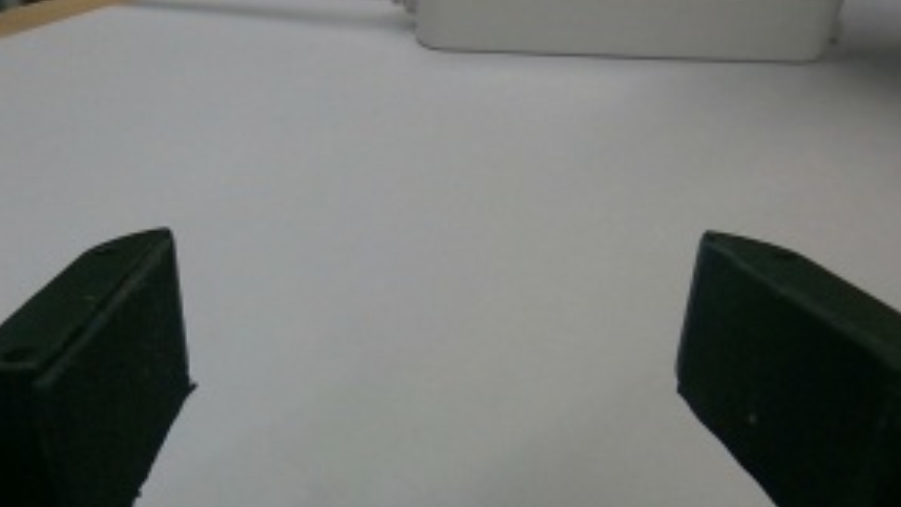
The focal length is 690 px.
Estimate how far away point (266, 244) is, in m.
0.255
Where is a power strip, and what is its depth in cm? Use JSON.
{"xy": [656, 4], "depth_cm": 32.7}
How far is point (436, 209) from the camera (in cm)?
26.5
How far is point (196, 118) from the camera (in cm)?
32.4
